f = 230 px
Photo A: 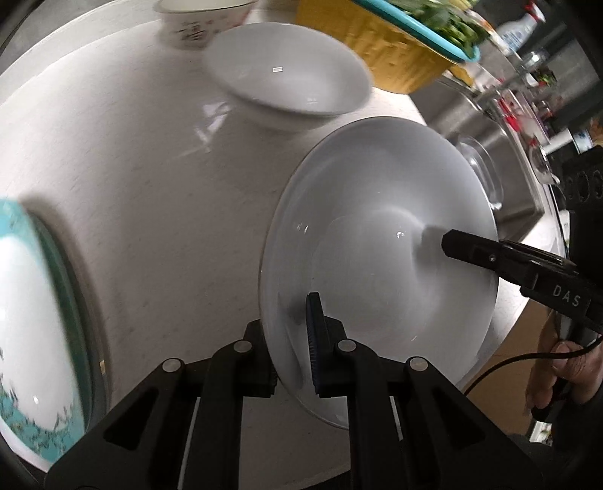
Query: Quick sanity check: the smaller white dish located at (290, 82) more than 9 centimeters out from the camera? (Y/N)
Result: Y
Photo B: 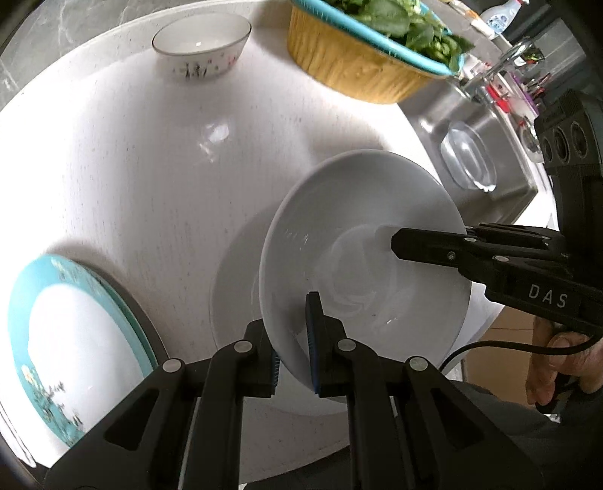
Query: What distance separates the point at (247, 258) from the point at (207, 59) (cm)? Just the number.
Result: 20.9
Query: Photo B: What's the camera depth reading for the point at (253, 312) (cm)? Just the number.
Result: 17.0
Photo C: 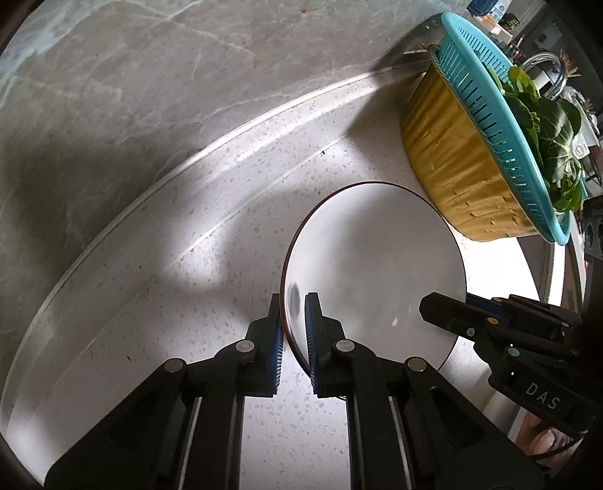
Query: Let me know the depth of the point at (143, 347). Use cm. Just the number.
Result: 13.8
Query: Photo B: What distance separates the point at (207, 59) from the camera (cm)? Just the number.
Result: 16.9
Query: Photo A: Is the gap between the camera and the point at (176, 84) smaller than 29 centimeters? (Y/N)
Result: Y
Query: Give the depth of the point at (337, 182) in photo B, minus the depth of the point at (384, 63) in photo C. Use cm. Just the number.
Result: -5.3
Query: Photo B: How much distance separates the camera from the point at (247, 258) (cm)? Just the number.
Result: 17.7
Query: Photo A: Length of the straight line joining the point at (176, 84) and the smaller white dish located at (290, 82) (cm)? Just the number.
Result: 9.1
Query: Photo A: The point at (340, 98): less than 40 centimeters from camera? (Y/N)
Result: Y
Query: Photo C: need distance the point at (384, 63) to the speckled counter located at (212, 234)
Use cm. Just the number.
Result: 23.4
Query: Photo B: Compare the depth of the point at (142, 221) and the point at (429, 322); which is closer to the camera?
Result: point at (429, 322)
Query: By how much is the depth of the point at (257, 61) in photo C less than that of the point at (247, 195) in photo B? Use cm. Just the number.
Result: 9.5
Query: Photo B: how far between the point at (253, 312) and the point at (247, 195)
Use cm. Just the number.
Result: 9.3
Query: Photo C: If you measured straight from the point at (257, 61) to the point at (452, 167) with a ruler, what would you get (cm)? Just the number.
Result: 19.7
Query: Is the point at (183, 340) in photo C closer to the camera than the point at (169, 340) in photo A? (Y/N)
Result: N
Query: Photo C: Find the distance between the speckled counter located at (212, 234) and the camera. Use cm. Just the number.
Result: 17.2
